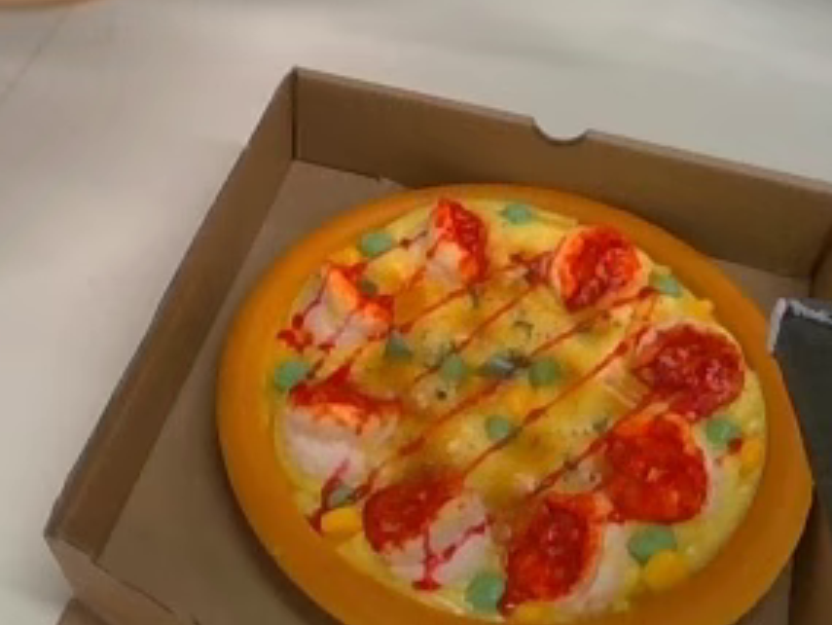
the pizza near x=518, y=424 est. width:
5.2in.
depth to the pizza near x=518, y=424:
12.3in.
